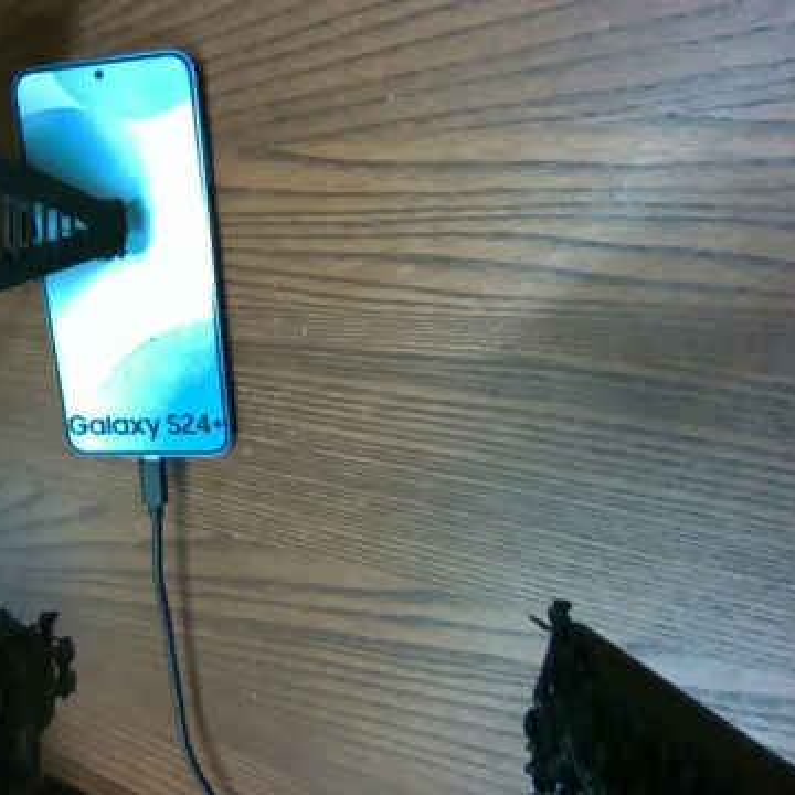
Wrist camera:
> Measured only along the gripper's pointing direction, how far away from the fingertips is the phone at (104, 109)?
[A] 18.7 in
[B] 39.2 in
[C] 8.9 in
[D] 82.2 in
[C] 8.9 in
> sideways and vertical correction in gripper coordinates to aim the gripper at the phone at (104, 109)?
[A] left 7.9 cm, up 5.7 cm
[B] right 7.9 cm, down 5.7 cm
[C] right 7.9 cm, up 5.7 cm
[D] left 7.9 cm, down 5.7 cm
[A] left 7.9 cm, up 5.7 cm
